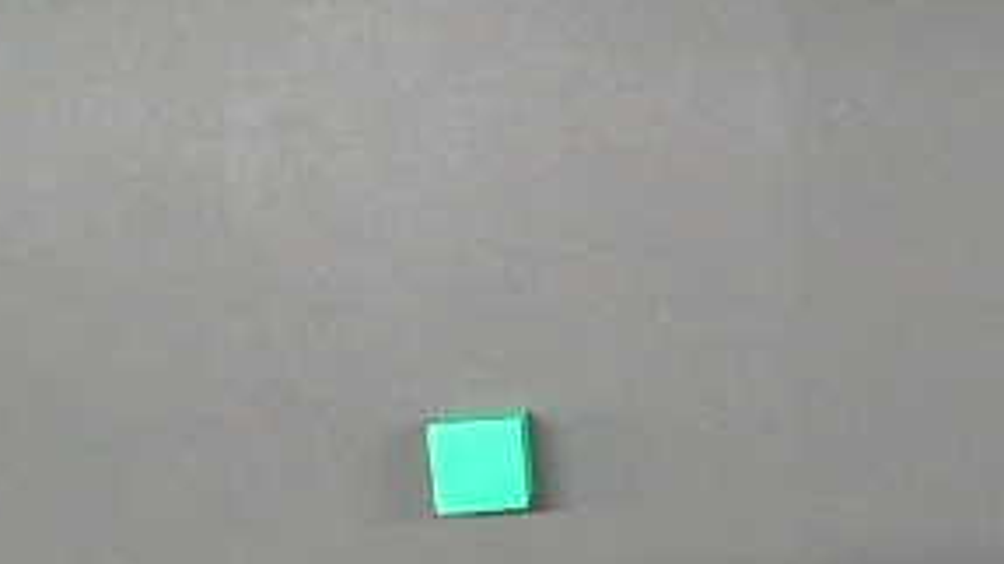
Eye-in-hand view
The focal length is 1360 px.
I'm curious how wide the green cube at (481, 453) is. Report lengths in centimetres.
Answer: 3.8
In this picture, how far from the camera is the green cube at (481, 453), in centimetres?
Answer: 52.1
